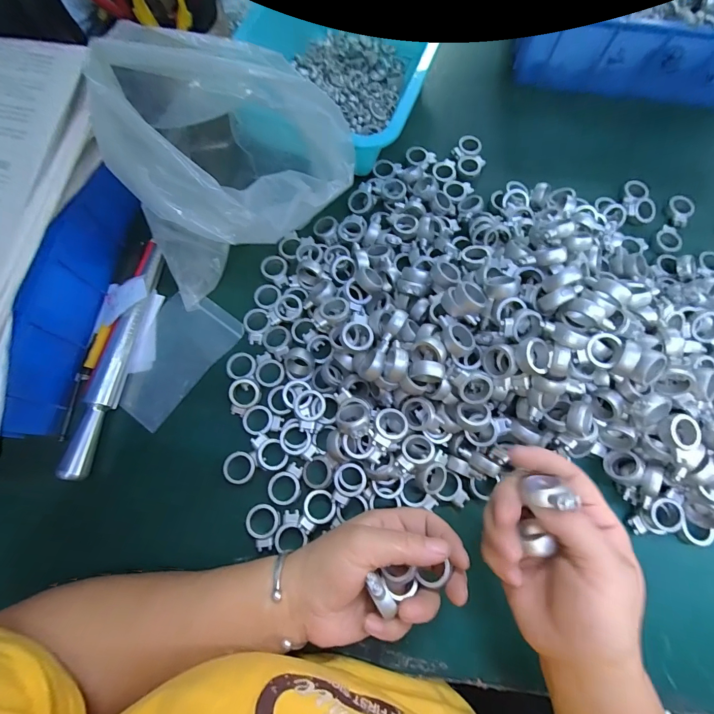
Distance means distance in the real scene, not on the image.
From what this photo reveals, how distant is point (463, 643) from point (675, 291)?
1.156 feet

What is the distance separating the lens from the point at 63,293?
30.6cm

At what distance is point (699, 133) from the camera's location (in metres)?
0.45

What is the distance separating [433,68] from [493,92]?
0.08 m

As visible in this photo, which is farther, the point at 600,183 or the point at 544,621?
the point at 600,183

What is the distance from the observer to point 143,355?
13.76 inches

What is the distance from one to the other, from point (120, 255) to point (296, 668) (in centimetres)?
37.5

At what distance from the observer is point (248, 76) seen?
0.26 m

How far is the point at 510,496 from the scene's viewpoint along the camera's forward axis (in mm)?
229

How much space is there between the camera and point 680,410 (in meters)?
0.29

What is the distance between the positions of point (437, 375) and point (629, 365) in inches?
5.31

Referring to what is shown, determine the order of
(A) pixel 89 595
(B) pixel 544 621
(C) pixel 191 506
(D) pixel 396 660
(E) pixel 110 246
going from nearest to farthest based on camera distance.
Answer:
(B) pixel 544 621
(A) pixel 89 595
(D) pixel 396 660
(C) pixel 191 506
(E) pixel 110 246

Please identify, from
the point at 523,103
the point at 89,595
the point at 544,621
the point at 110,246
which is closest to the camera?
the point at 544,621

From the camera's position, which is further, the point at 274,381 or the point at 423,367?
the point at 274,381

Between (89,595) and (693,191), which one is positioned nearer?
(89,595)

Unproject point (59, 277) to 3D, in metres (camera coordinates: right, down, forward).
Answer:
(-0.236, -0.063, 0.297)

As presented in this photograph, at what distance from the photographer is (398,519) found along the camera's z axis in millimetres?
269

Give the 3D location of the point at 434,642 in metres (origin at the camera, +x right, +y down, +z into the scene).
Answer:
(0.059, 0.216, 0.284)

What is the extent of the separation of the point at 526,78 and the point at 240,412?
0.51 metres

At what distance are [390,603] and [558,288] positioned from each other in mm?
242

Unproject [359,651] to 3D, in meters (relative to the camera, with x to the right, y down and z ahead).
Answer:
(0.002, 0.221, 0.282)

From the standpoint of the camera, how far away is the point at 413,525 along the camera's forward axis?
0.27m

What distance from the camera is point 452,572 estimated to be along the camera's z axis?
0.813ft
